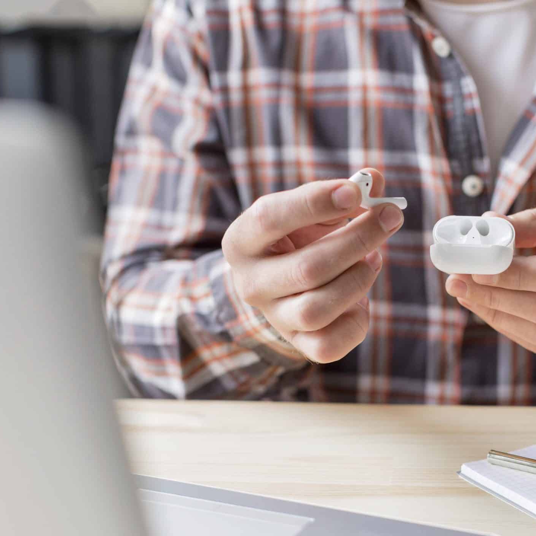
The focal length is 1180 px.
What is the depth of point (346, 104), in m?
1.114
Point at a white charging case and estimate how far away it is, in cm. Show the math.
Position in the image: (472, 245)
Opposite edges: (429, 249), (513, 244)
Size in pixels = sqrt((513 - 429)**2 + (249 - 244)**2) = 84 px
True size ~ 5.6 cm
Depth = focal length * true size / size in pixels = 1180 * 5.6 / 84 = 78.7 cm
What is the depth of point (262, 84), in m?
1.124
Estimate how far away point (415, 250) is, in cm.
110.2
